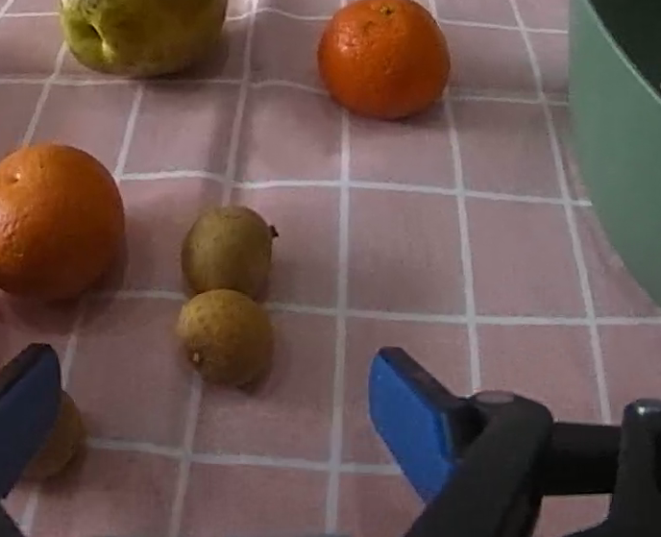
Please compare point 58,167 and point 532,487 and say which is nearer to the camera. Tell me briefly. Of the two, point 58,167 and point 532,487, the one nearest the camera is point 532,487.
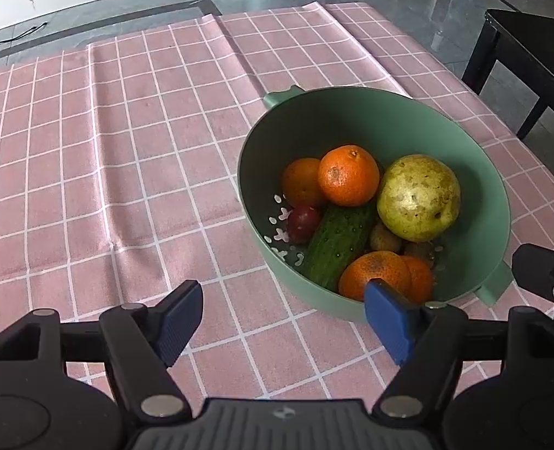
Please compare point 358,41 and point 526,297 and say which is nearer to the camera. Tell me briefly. Of the two, point 358,41 and point 526,297, the one nearest the camera is point 526,297.
